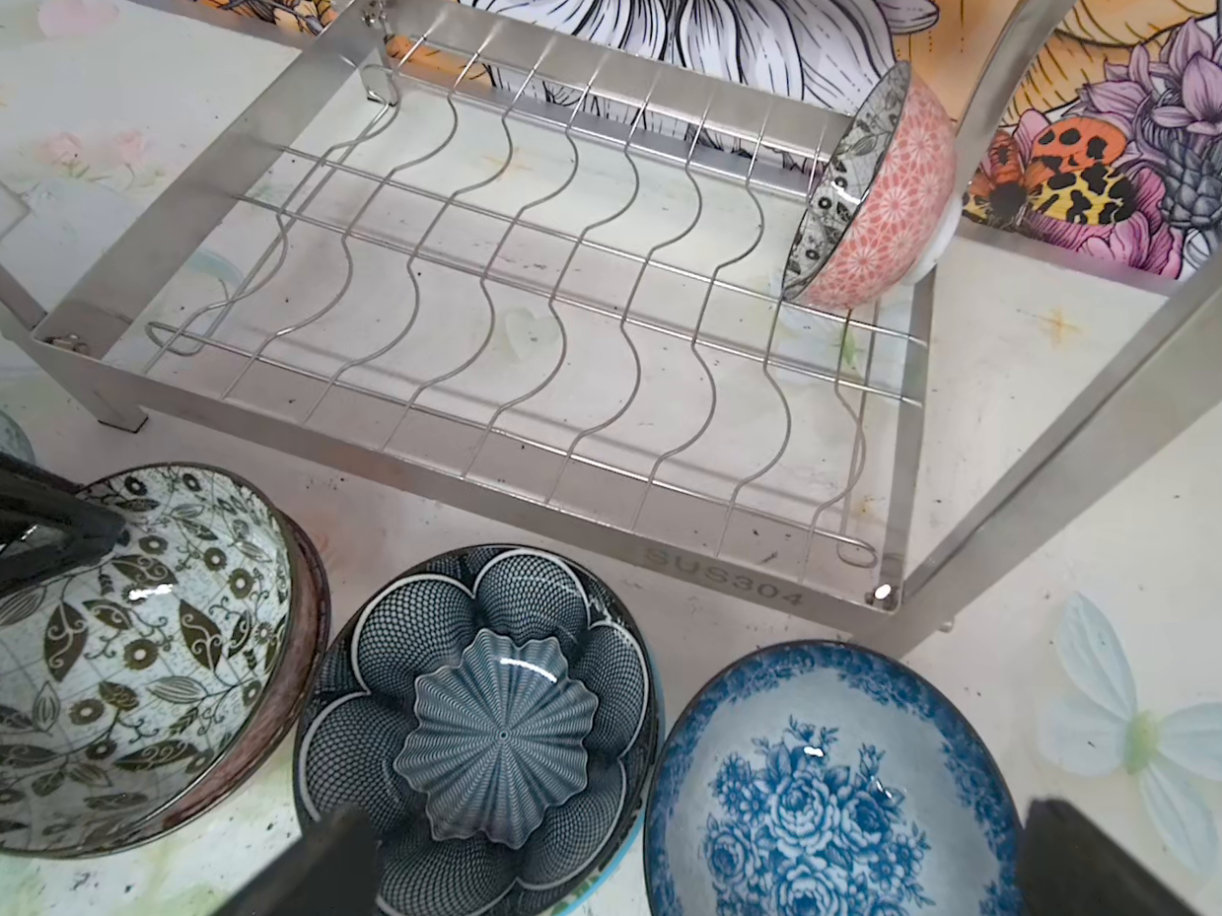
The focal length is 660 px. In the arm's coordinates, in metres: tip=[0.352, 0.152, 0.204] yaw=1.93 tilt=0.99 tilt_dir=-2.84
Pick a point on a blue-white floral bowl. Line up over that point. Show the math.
Blue-white floral bowl: at (826, 828)
Spot straight below the gripper: (657, 857)
Gap right in the image ≈ 0.066 m
Gap up in the image ≈ 0.010 m
Image right, in the arm's axes = (cos(yaw), sin(yaw)) = (cos(1.93), sin(1.93)) = (-0.352, 0.936)
Image up, in the arm's axes = (-sin(yaw), cos(yaw)) = (-0.936, -0.352)
Move = gap right × image right + gap up × image up = 0.066 × (-0.352, 0.936) + 0.010 × (-0.936, -0.352) = (-0.033, 0.058) m
Target = tip + move = (0.352, 0.152) + (-0.033, 0.058) = (0.319, 0.210) m
Length of the move = √((-0.033)² + 0.058²) = 0.067 m
Lined up before the move (within 0.02 m)? 0.067 ≥ 0.02, so no
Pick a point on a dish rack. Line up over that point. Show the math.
Dish rack: at (723, 577)
Spot straight below the gripper: (657, 857)
Gap right in the image ≈ 0.025 m
Gap up in the image ≈ 0.092 m
Image right, in the arm's axes = (cos(yaw), sin(yaw)) = (cos(1.93), sin(1.93)) = (-0.352, 0.936)
Image up, in the arm's axes = (-sin(yaw), cos(yaw)) = (-0.936, -0.352)
Move = gap right × image right + gap up × image up = 0.025 × (-0.352, 0.936) + 0.092 × (-0.936, -0.352) = (-0.095, -0.009) m
Target = tip + move = (0.352, 0.152) + (-0.095, -0.009) = (0.257, 0.143) m
Length of the move = √((-0.095)² + (-0.009)²) = 0.095 m
Lined up before the move (within 0.02 m)? 0.095 ≥ 0.02, so no
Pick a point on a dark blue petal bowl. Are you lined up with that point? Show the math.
Dark blue petal bowl: at (488, 738)
Spot straight below the gripper: (657, 857)
Gap right in the image ≈ -0.065 m
Gap up in the image ≈ 0.040 m
Image right, in the arm's axes = (cos(yaw), sin(yaw)) = (cos(1.93), sin(1.93)) = (-0.352, 0.936)
Image up, in the arm's axes = (-sin(yaw), cos(yaw)) = (-0.936, -0.352)
Move = gap right × image right + gap up × image up = -0.065 × (-0.352, 0.936) + 0.040 × (-0.936, -0.352) = (-0.015, -0.075) m
Target = tip + move = (0.352, 0.152) + (-0.015, -0.075) = (0.337, 0.077) m
Length of the move = √((-0.015)² + (-0.075)²) = 0.076 m
Lined up (within 0.02 m)? 0.076 ≥ 0.02, so no
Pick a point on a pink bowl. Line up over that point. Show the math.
Pink bowl: at (885, 194)
Spot straight below the gripper: (657, 857)
Gap right in the image ≈ 0.092 m
Gap up in the image ≈ 0.233 m
Image right, in the arm's axes = (cos(yaw), sin(yaw)) = (cos(1.93), sin(1.93)) = (-0.352, 0.936)
Image up, in the arm's axes = (-sin(yaw), cos(yaw)) = (-0.936, -0.352)
Move = gap right × image right + gap up × image up = 0.092 × (-0.352, 0.936) + 0.233 × (-0.936, -0.352) = (-0.250, 0.004) m
Target = tip + move = (0.352, 0.152) + (-0.250, 0.004) = (0.102, 0.156) m
Length of the move = √((-0.250)² + 0.004²) = 0.250 m
Lined up before the move (within 0.02 m)? 0.250 ≥ 0.02, so no
